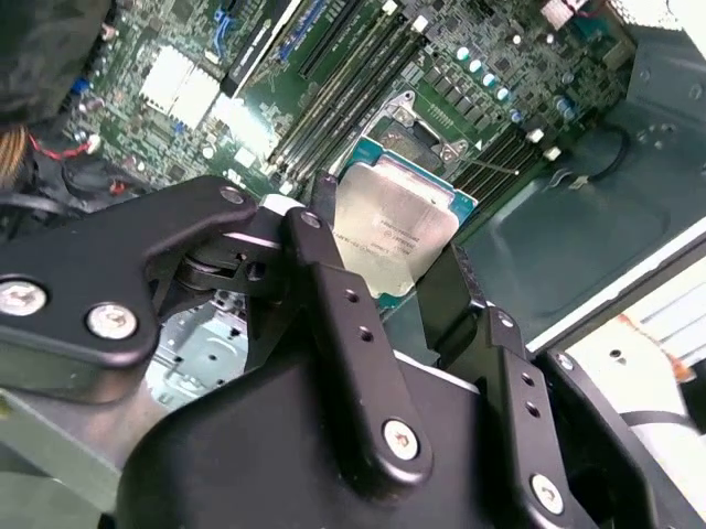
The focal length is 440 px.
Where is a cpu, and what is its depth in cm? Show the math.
Pixel: (394, 230)
Edges: (335, 194), (438, 256)
Apparent size = √((438 − 335)² + (256 − 194)²) = 120 px
Actual size ≈ 4.3 cm
Distance = focal length × actual size ÷ apparent size = 440 × 4.3 ÷ 120 = 15.8 cm
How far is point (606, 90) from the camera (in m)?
0.311
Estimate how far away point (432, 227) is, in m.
0.150
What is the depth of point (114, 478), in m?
0.057
